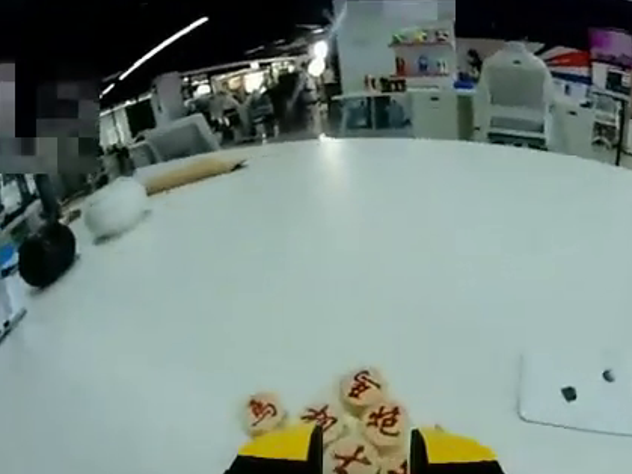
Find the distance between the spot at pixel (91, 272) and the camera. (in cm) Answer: 41.1
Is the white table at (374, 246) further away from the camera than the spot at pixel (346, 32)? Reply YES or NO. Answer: NO
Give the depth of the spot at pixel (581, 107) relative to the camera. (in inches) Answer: 69.0
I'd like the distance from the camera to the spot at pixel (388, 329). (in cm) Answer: 20.3
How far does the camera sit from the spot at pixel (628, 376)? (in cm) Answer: 11.0
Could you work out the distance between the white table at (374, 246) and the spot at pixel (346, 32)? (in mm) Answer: 4645
